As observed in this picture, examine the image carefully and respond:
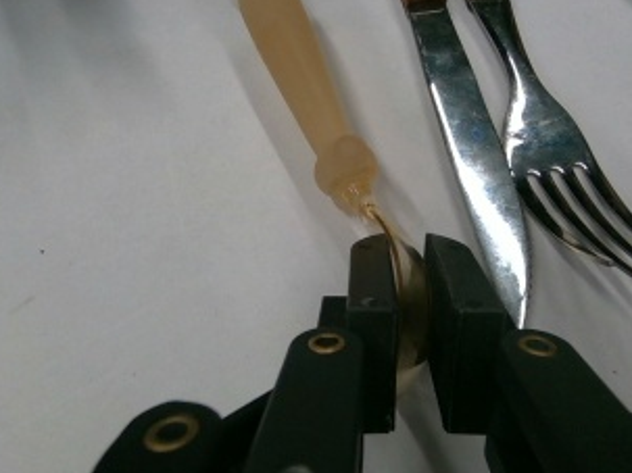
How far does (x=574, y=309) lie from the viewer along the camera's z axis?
102 millimetres

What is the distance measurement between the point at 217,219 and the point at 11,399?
0.07m

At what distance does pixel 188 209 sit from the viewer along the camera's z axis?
130 millimetres

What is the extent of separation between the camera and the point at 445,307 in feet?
0.24

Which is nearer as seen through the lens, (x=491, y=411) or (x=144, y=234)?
(x=491, y=411)

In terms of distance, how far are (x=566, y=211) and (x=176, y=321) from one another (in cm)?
10.3

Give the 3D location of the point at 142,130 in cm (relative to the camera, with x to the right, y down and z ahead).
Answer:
(-5.3, -3.3, 14.5)

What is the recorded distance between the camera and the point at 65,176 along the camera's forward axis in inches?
5.59

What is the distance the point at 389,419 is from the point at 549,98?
10.3 centimetres

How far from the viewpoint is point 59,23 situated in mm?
172

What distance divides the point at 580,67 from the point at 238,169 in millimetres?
107

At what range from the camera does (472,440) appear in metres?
0.09

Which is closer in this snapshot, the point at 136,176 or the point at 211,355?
the point at 211,355

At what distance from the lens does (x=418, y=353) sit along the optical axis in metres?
0.08

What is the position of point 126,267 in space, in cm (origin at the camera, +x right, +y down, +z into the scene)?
(-5.0, 0.8, 12.6)

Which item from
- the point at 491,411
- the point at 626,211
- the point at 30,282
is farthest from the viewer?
the point at 30,282

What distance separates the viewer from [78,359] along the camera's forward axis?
117 mm

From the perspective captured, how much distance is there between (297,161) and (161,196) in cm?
4.0

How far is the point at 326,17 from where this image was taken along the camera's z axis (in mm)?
154

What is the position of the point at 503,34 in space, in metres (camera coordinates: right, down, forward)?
(0.058, -0.063, 0.136)

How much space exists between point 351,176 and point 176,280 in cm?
5.3

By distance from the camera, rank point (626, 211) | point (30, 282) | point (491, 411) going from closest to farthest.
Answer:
point (491, 411)
point (626, 211)
point (30, 282)

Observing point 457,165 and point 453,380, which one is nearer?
point 453,380
